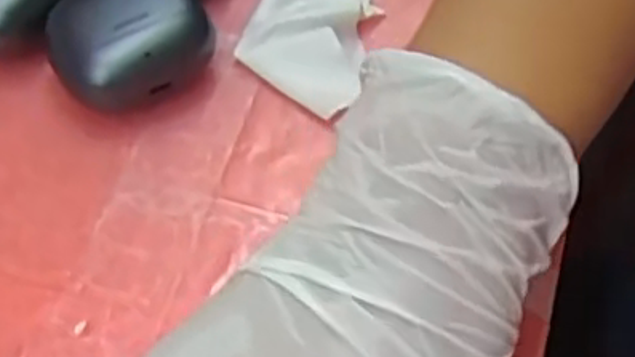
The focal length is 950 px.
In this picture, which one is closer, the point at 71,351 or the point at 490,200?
the point at 490,200

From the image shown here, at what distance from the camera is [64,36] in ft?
1.117

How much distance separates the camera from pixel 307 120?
35.1cm

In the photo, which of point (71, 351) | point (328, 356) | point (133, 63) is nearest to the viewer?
point (328, 356)

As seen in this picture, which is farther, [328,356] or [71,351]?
[71,351]

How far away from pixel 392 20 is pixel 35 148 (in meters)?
0.145

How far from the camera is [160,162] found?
34.1 cm

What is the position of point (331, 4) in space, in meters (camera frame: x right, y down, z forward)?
(0.006, -0.068, 0.369)

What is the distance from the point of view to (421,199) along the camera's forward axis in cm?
20.8

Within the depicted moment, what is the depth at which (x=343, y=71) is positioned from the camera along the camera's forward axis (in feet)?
1.149

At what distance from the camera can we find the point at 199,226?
32.6 cm

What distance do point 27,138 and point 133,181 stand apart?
0.147 ft

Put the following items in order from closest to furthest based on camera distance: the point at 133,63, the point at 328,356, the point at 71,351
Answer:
the point at 328,356 → the point at 71,351 → the point at 133,63

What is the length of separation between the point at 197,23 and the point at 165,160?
0.172ft

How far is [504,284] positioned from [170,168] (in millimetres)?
162

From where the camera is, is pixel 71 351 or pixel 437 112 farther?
pixel 71 351

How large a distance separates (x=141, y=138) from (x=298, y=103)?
58 mm

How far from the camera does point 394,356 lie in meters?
0.200

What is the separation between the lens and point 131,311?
0.310m

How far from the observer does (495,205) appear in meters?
0.209

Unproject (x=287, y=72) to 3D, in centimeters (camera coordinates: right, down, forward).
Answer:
(-1.1, -3.9, 35.5)

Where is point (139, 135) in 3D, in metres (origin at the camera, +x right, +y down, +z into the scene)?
(-0.064, -0.016, 0.346)

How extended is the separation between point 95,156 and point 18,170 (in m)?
0.027
